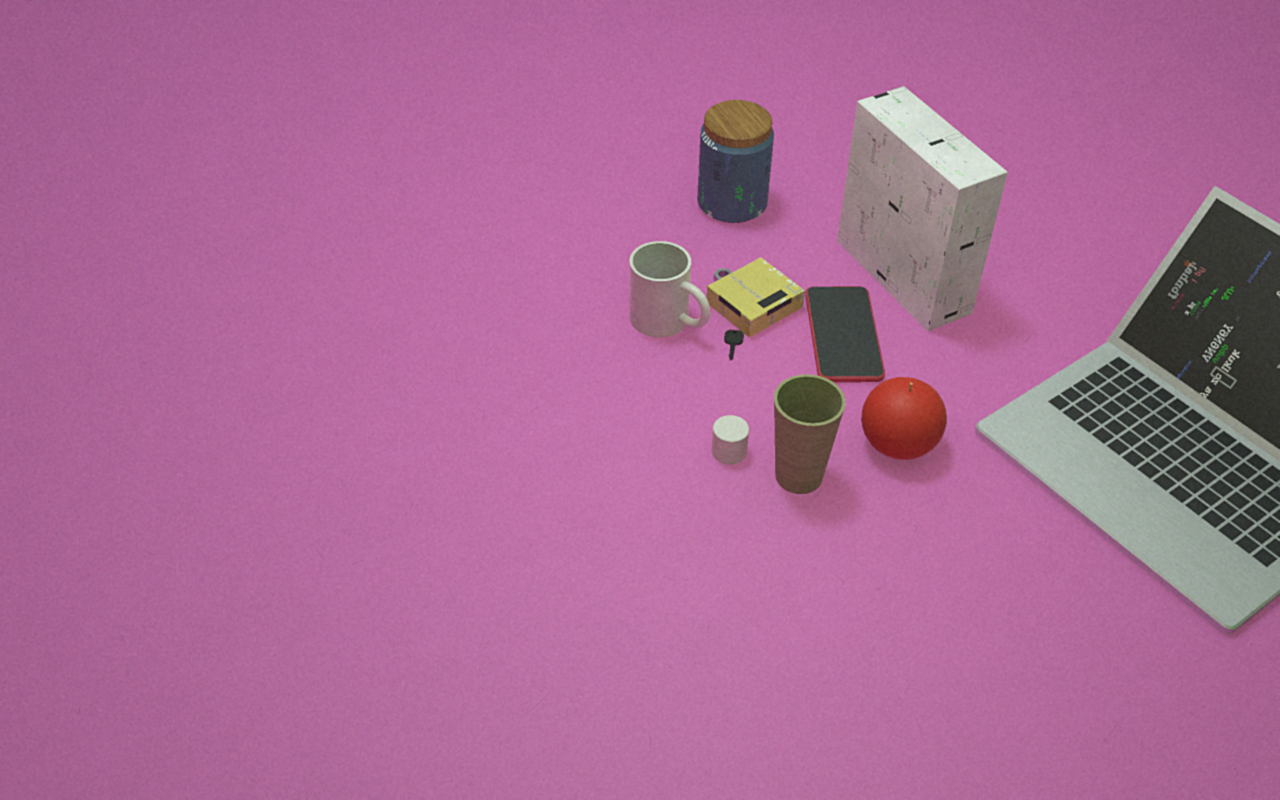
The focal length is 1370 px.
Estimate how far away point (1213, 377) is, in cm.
139.0
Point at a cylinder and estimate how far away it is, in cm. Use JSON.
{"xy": [730, 439], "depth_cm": 133.0}
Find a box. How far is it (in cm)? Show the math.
Location: (919, 206)
Endpoints: (894, 296), (937, 114)
Apparent size = √((937 - 894)² + (296 - 114)²) = 187 px
True size ≈ 20.5 cm
Depth = focal length · true size / apparent size = 1370 · 20.5 / 187 = 150.2 cm
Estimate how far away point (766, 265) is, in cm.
152.4
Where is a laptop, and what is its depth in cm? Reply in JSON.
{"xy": [1176, 420], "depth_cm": 138.3}
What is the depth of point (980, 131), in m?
1.753
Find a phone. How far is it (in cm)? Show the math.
Location: (844, 334)
Endpoints: (812, 339), (876, 329)
Apparent size = √((876 - 812)² + (339 - 329)²) = 65 px
True size ≈ 7.1 cm
Depth = focal length · true size / apparent size = 1370 · 7.1 / 65 = 149.6 cm
